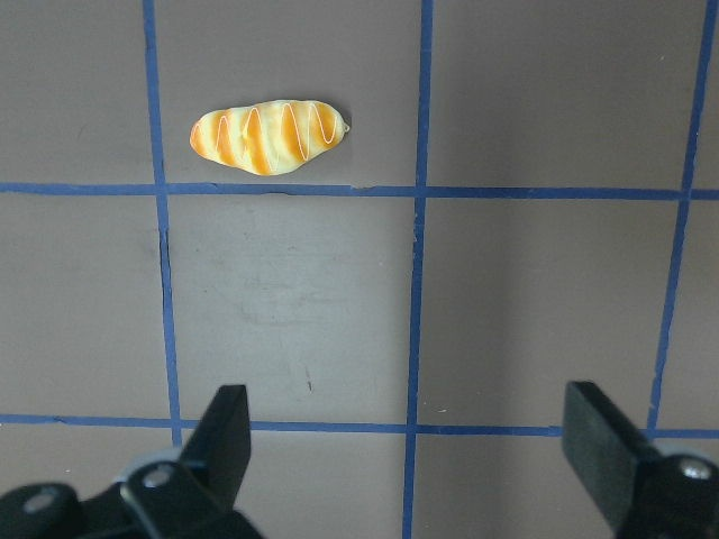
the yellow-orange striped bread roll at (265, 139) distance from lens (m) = 0.438
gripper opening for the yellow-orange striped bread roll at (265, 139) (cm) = 6.0
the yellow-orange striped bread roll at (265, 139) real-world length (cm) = 13.3
